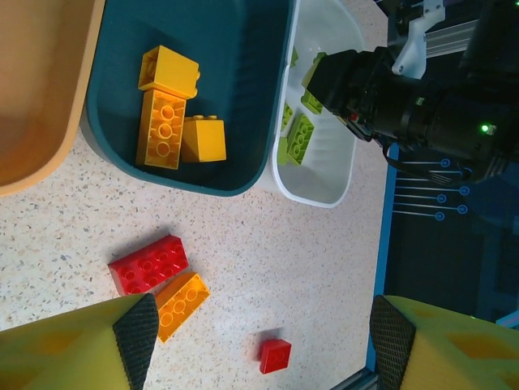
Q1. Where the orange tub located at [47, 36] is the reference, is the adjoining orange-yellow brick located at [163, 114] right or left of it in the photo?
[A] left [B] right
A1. [B] right

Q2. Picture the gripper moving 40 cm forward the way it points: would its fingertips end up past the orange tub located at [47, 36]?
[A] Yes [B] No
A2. [A] Yes

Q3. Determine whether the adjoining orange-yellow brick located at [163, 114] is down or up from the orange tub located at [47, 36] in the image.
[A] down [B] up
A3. [A] down

